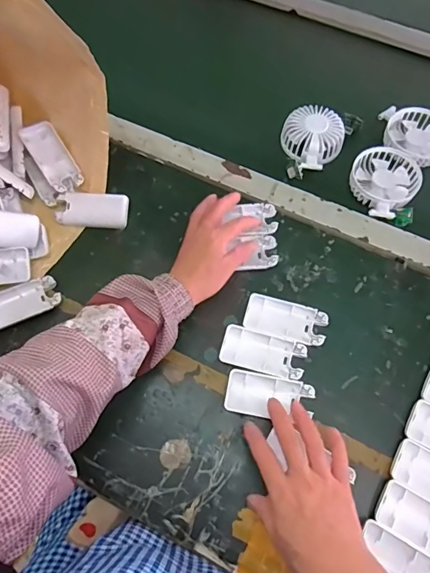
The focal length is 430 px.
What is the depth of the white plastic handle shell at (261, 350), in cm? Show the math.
Opposite edges: (221, 345), (303, 370)
True size ≈ 9.9 cm
Size in pixels = √((303 - 221)² + (370 - 345)²) = 86 px
Depth = focal length × true size / size in pixels = 430 × 9.9 / 86 = 49.5 cm
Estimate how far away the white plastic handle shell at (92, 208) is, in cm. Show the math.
Opposite edges: (55, 212), (127, 217)
True size ≈ 9.5 cm
Size in pixels = √((127 - 55)² + (217 - 212)²) = 72 px
Depth = focal length × true size / size in pixels = 430 × 9.5 / 72 = 56.7 cm
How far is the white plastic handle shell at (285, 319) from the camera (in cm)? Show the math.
Opposite edges: (244, 314), (326, 336)
True size ≈ 10.1 cm
Size in pixels = √((326 - 244)² + (336 - 314)²) = 85 px
Depth = focal length × true size / size in pixels = 430 × 10.1 / 85 = 51.1 cm
